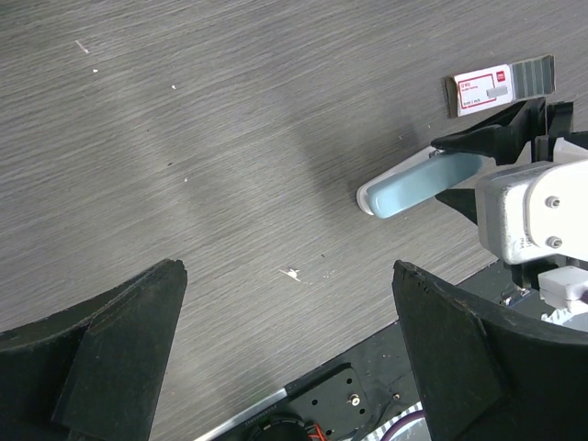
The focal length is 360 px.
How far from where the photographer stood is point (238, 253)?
317 millimetres

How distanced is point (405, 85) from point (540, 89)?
172mm

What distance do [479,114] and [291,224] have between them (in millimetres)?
229

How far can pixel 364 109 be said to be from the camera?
333 millimetres

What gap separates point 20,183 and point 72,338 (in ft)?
0.815

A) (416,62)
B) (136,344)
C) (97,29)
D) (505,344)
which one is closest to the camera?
(505,344)

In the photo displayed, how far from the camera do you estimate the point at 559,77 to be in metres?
0.398

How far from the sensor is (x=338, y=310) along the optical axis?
35.4 centimetres

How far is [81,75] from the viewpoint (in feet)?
0.862

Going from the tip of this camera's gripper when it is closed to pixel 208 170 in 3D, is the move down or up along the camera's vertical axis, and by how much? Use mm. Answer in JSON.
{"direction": "up", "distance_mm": 61}

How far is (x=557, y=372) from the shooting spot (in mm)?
58

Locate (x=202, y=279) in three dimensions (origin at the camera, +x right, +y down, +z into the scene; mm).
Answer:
(-79, 49, 310)

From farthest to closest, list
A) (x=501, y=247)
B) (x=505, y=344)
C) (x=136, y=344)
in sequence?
(x=501, y=247) > (x=136, y=344) > (x=505, y=344)

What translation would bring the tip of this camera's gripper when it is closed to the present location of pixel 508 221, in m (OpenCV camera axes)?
(0.101, -0.018, 0.015)

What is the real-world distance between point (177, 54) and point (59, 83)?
0.288 ft

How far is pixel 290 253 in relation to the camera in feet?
1.086

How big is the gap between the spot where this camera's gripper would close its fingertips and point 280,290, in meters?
0.190

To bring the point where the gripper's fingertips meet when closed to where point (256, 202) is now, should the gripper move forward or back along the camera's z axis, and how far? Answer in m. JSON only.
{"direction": "forward", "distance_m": 0.166}

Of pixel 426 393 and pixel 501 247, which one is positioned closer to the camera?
pixel 426 393

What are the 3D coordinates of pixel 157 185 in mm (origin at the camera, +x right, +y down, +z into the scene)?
(-110, -30, 289)

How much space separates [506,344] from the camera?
7.1cm

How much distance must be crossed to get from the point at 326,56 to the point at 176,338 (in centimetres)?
27.8

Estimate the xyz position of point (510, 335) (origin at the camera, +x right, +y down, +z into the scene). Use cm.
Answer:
(4.3, 2.3, 7.1)

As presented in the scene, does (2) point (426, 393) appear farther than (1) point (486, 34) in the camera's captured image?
No

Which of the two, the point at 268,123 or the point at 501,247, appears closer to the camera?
the point at 501,247

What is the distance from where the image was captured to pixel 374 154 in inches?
13.48

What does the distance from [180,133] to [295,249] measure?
14.0 centimetres
